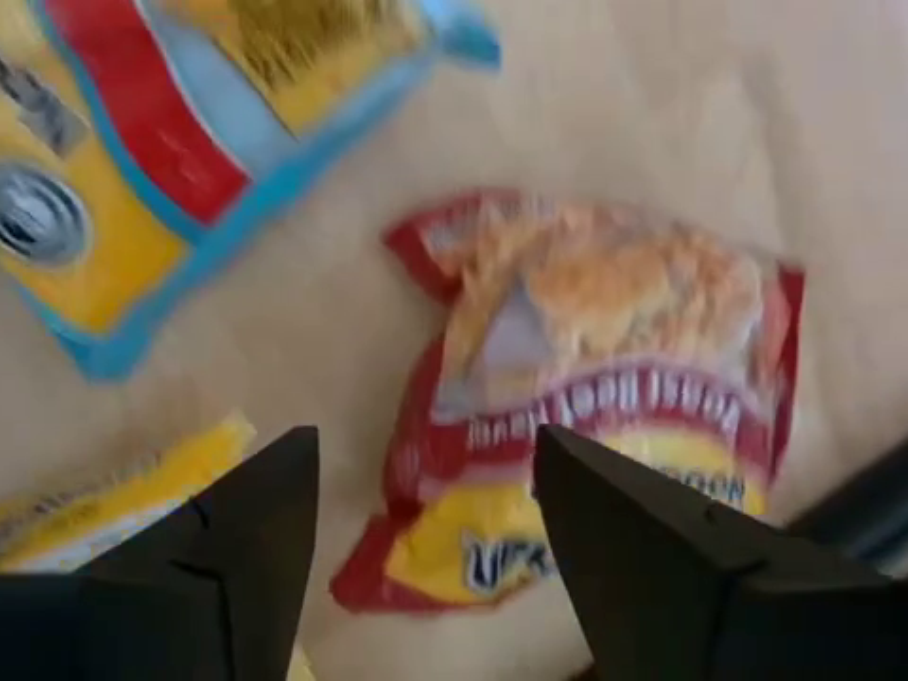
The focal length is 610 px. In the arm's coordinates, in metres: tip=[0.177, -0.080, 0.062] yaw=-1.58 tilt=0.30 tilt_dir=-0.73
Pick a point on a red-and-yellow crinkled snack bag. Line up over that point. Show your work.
Red-and-yellow crinkled snack bag: pixel (591, 381)
Where the gripper would land: (352, 374)
Gap right in the image ≈ 0.051 m
Gap up in the image ≈ 0.003 m
Image right, in the arm's axes = (cos(yaw), sin(yaw)) = (cos(-1.58), sin(-1.58)) = (-0.009, -1.000)
Image up, in the arm's axes = (-sin(yaw), cos(yaw)) = (1.000, -0.009)
Move = gap right × image right + gap up × image up = 0.051 × (-0.009, -1.000) + 0.003 × (1.000, -0.009) = (0.003, -0.051) m
Target = tip + move = (0.177, -0.080) + (0.003, -0.051) = (0.180, -0.131) m
Length of the move = √(0.003² + (-0.051)²) = 0.051 m
Lined up already (within 0.02 m)? 0.051 ≥ 0.02, so no
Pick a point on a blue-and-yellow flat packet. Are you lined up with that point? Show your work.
Blue-and-yellow flat packet: pixel (120, 173)
Where the gripper would land: (352, 374)
Gap right in the image ≈ -0.055 m
Gap up in the image ≈ 0.050 m
Image right, in the arm's axes = (cos(yaw), sin(yaw)) = (cos(-1.58), sin(-1.58)) = (-0.009, -1.000)
Image up, in the arm's axes = (-sin(yaw), cos(yaw)) = (1.000, -0.009)
Move = gap right × image right + gap up × image up = -0.055 × (-0.009, -1.000) + 0.050 × (1.000, -0.009) = (0.050, 0.055) m
Target = tip + move = (0.177, -0.080) + (0.050, 0.055) = (0.227, -0.025) m
Length of the move = √(0.050² + 0.055²) = 0.074 m
Lined up (within 0.02 m)? 0.074 ≥ 0.02, so no
